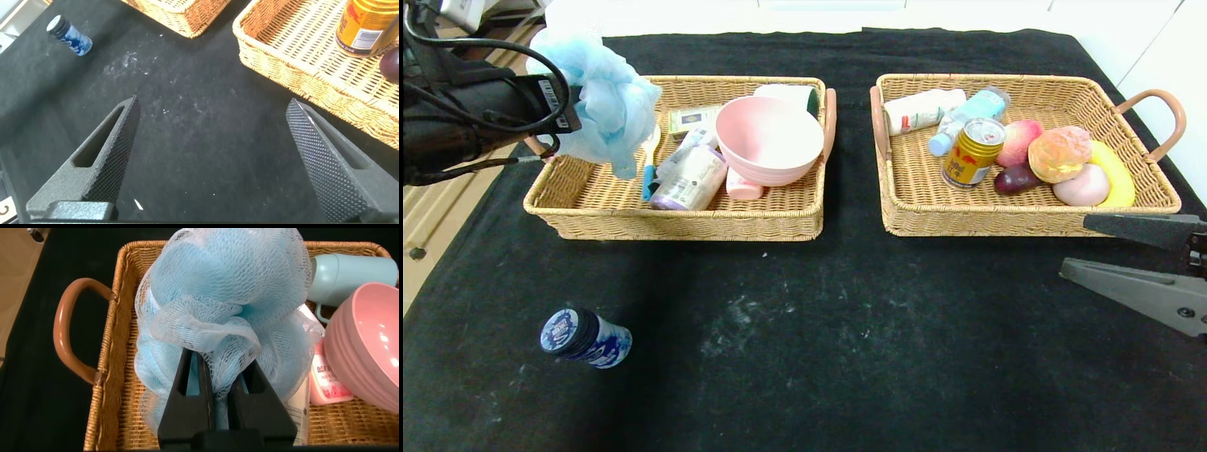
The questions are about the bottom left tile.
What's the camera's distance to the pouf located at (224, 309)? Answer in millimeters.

100 mm.

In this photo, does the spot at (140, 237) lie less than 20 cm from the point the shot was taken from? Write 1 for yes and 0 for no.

0

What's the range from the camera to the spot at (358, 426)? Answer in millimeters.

258 mm.

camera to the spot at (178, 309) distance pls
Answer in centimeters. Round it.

10 cm.

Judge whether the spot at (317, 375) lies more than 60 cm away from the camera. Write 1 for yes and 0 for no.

0

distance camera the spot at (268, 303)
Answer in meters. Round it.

0.11 m.

